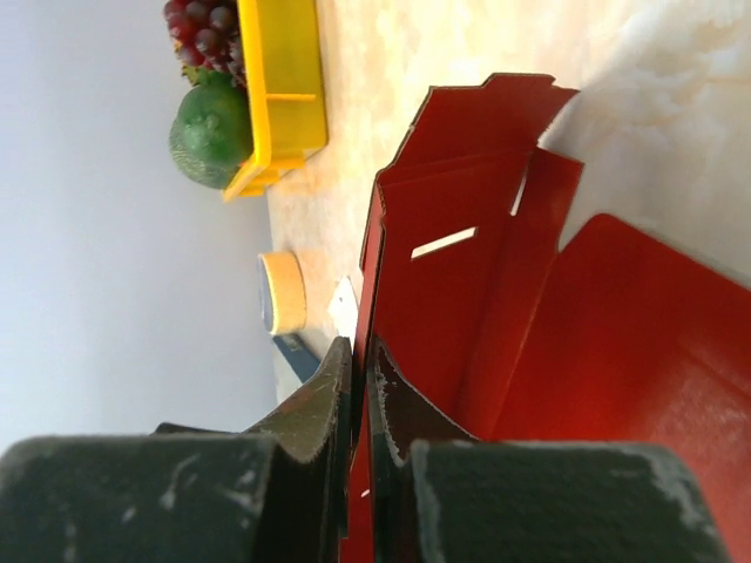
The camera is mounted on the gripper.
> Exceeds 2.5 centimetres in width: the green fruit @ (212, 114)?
Yes
